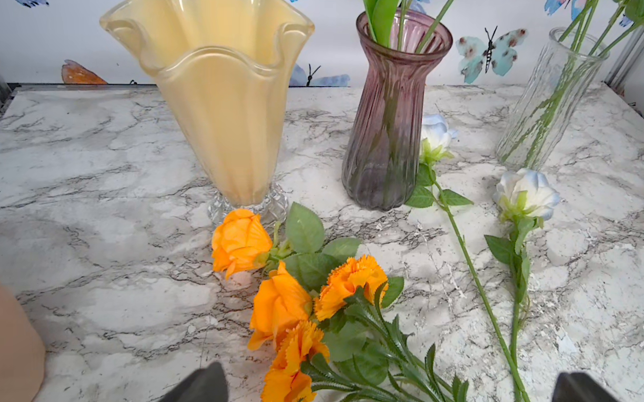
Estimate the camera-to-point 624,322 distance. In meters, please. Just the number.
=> 0.367
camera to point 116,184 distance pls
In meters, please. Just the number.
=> 0.491
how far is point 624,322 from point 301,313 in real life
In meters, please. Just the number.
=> 0.378
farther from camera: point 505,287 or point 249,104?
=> point 505,287
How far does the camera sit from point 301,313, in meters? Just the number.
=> 0.340
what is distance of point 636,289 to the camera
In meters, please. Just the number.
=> 0.393
